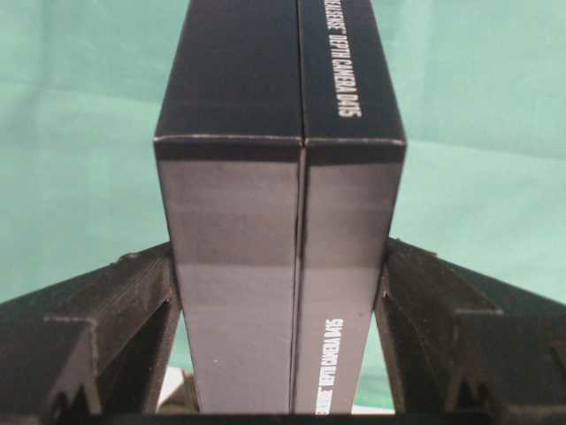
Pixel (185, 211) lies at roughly 4.6 inches from the camera.
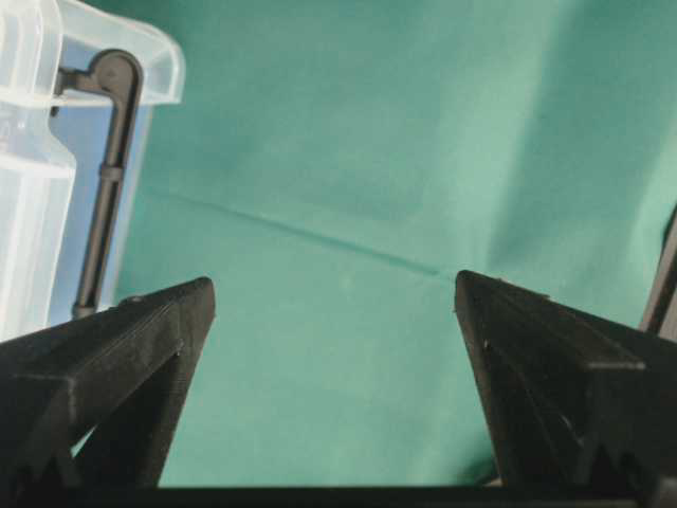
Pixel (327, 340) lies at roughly 15.6 inches from the camera.
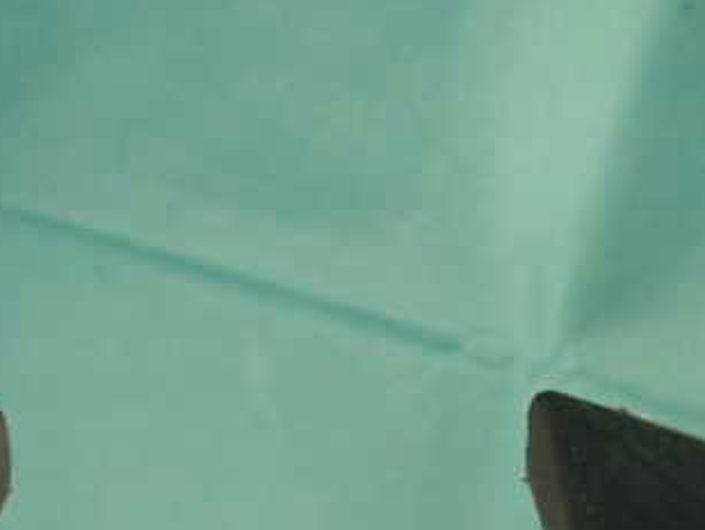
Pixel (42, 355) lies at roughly 14.9 inches from the camera.
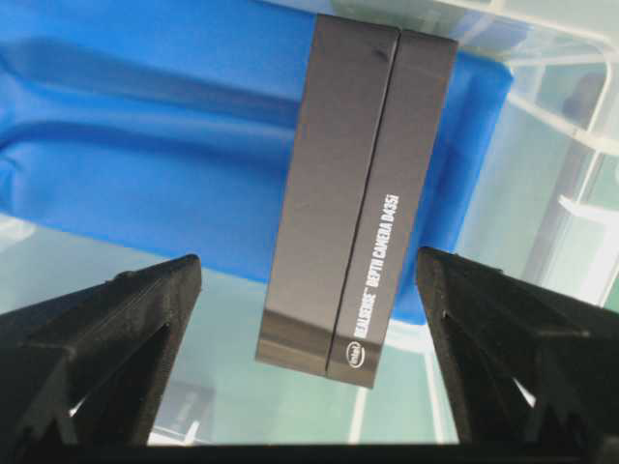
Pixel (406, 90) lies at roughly 9.0 inches from the camera.
